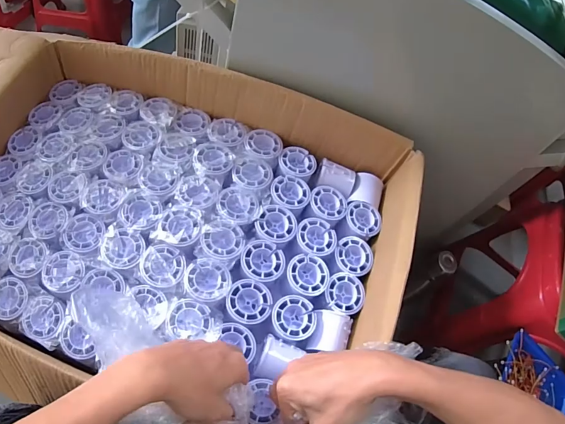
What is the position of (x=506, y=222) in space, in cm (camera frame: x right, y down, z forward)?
(55.9, 0.3, 84.9)

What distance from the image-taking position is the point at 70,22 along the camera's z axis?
94.7 cm

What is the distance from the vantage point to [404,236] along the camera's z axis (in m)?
0.46

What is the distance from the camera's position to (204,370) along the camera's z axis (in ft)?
0.94

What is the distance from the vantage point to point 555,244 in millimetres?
563

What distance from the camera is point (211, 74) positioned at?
0.51 m

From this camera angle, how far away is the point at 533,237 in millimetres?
623

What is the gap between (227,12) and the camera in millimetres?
472

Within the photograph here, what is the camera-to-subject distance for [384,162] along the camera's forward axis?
567mm

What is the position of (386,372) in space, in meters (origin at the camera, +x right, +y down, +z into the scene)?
(0.089, 0.128, 0.293)

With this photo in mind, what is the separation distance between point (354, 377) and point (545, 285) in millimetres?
470

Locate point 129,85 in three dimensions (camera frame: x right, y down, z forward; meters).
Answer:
(-0.233, -0.208, 0.558)

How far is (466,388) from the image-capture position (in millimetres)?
289

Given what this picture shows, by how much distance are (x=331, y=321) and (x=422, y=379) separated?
0.19 metres
